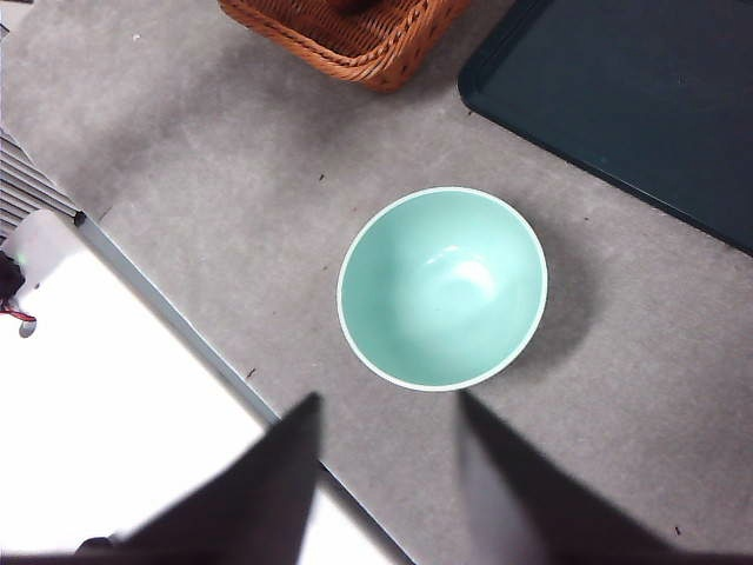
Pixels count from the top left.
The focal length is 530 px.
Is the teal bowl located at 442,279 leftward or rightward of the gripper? right
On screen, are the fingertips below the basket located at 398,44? yep
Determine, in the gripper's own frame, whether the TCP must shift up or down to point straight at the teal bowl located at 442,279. down
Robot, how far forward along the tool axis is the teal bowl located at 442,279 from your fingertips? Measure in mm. about 223 millimetres
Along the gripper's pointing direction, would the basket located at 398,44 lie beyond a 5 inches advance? yep
